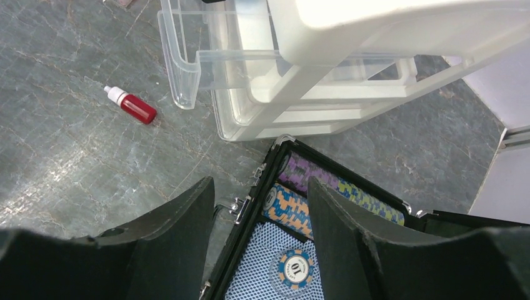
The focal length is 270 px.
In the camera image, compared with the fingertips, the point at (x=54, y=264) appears lower.
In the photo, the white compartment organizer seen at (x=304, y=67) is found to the right of the gripper.
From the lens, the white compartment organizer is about 157 millimeters away.
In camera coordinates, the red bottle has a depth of 293 millimeters.
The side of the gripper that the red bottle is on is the left.
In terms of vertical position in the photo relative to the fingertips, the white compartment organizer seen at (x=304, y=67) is further up.
